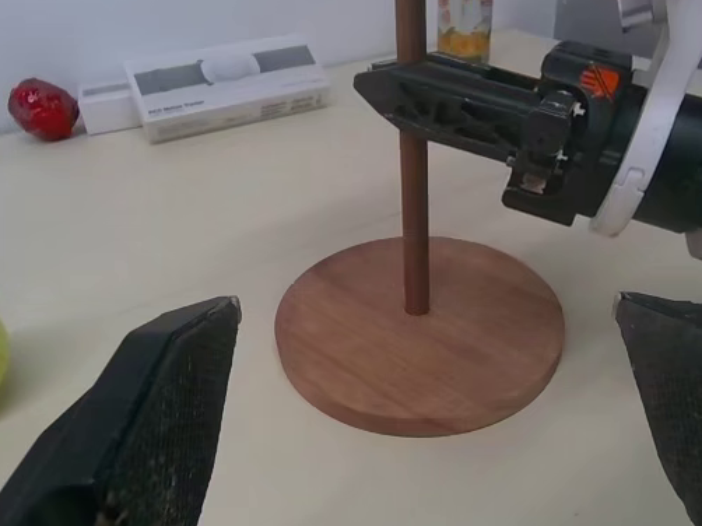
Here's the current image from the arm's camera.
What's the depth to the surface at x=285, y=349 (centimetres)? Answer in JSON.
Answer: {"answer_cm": 26.6}
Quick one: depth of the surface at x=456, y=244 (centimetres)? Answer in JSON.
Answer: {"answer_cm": 33.2}
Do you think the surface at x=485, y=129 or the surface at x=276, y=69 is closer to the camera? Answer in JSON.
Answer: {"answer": "surface at x=485, y=129"}
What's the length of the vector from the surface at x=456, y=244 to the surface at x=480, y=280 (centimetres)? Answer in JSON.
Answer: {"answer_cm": 3.8}
